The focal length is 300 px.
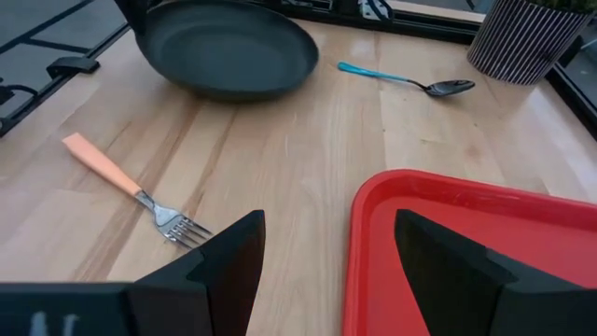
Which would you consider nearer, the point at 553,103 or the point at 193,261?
the point at 193,261

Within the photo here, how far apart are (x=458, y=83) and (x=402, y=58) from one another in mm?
105

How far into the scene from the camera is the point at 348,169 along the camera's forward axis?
0.320 m

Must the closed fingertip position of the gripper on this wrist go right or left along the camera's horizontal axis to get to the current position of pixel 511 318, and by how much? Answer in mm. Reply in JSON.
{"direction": "right", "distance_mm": 28}

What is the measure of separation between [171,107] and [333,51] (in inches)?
10.45

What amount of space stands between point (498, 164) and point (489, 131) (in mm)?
60

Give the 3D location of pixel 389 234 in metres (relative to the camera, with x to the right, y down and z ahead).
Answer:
(0.082, 0.060, 0.272)

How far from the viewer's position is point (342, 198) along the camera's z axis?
0.295 metres

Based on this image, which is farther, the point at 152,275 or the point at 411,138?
the point at 411,138

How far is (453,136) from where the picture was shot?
0.372 meters

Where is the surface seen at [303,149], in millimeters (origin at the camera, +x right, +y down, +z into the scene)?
(5, -21, 333)

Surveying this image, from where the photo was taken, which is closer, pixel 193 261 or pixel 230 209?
pixel 193 261

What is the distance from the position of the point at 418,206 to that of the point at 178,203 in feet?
0.749

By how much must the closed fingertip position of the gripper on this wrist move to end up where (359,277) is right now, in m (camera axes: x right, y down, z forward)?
(0.035, 0.064, 0.118)

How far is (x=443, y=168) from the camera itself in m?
0.335

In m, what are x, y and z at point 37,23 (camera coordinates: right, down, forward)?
(-1.679, -0.931, 1.919)

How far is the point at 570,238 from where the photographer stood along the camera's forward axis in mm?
287

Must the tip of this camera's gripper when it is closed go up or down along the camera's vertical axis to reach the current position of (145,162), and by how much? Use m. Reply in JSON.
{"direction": "up", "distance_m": 0.024}

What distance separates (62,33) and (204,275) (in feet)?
8.130

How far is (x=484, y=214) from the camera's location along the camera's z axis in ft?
0.974

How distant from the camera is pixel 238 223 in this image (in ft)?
0.304

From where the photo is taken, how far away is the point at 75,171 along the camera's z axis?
0.939ft

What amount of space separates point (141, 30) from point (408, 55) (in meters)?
0.397

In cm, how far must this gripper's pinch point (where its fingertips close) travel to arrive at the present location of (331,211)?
17.8

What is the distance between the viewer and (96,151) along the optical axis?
291mm

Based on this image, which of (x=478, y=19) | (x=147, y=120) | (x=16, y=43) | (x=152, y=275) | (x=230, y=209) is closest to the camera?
(x=152, y=275)

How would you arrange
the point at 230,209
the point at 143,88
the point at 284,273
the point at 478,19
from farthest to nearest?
the point at 478,19
the point at 143,88
the point at 230,209
the point at 284,273
